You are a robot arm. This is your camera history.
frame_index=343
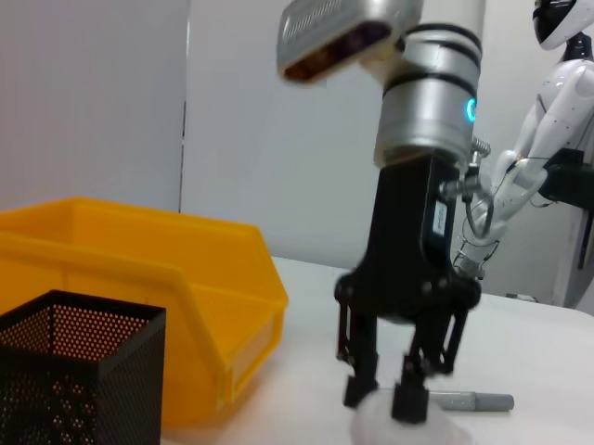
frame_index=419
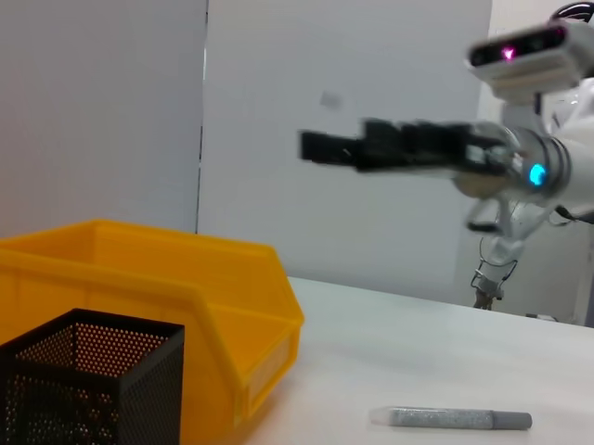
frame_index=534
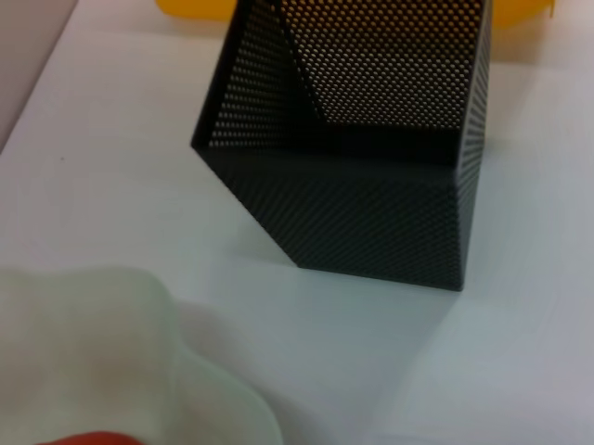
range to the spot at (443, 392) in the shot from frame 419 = 0.511 meters.
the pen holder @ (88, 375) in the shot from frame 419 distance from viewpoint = 0.261 meters.
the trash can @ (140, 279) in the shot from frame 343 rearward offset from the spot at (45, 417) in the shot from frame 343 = 0.105 meters.
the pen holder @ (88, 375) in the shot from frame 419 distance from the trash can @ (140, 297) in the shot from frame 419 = 0.122 meters.
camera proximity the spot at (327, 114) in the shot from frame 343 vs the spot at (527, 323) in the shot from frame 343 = The spot at (527, 323) in the shot from frame 343.
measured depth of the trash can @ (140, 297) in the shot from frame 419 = 0.381 meters.
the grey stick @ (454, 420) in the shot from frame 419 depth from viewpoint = 0.450 meters.
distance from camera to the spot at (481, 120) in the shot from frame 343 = 2.412 meters.
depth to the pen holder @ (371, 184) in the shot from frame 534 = 0.152 meters.
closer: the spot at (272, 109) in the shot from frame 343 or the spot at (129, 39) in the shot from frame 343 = The spot at (129, 39) in the shot from frame 343.
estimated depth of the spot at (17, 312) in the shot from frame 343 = 0.296 meters.
